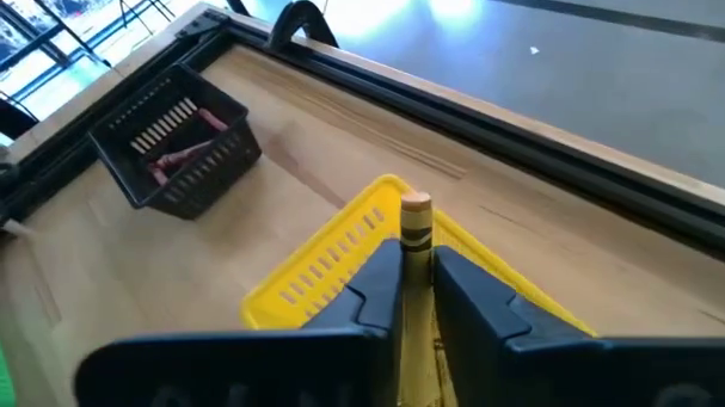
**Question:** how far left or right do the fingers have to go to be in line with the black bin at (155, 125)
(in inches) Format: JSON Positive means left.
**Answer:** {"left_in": 10.0}

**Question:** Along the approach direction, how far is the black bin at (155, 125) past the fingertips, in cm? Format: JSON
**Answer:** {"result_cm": 30.3}

